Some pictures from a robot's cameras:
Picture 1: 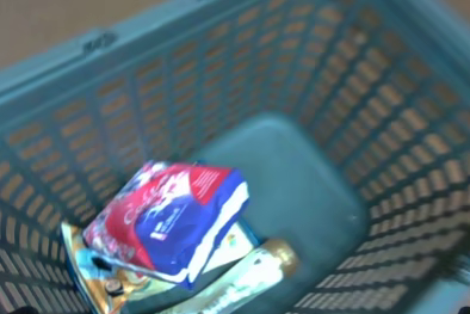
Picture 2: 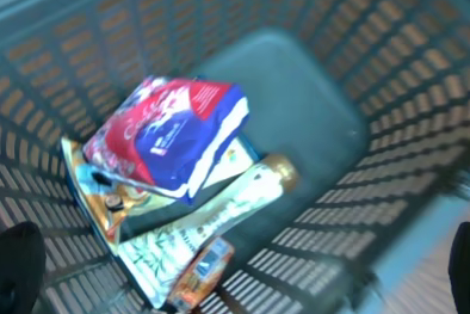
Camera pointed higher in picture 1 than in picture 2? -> yes
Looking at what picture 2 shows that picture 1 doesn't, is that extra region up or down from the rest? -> down
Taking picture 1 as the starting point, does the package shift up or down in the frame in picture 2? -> up
